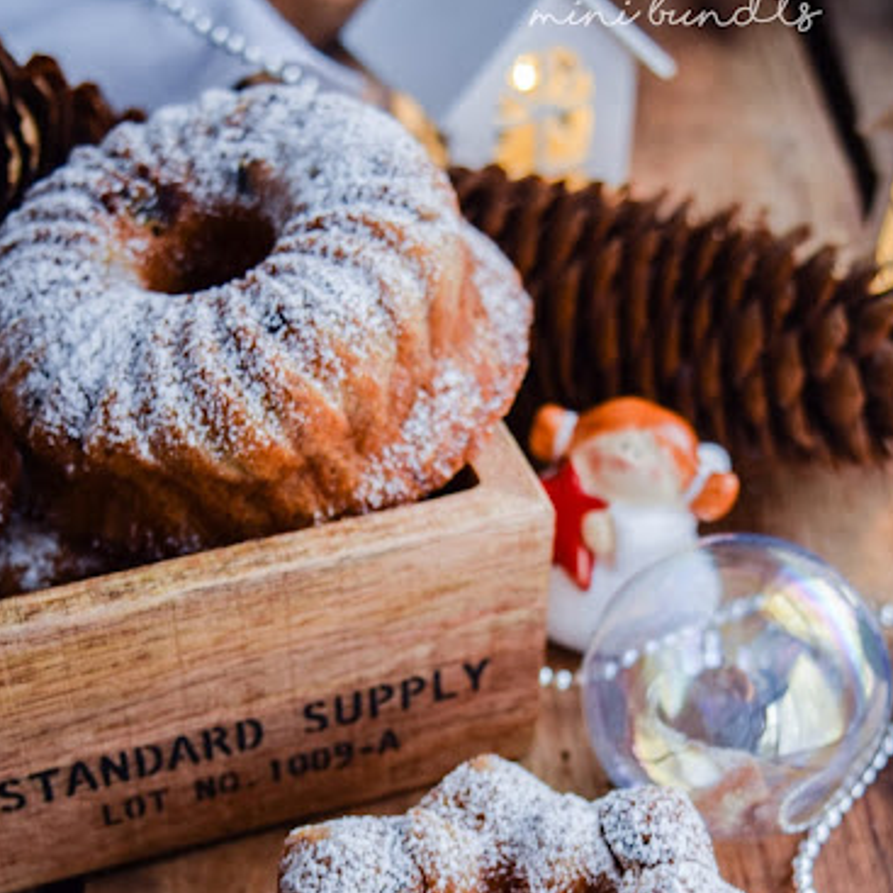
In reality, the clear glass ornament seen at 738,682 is 2.1 inches wide.
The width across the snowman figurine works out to 1.3 inches.
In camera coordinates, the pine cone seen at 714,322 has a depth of 17.7 inches.
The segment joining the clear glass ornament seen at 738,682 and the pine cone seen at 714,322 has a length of 3.1 inches.
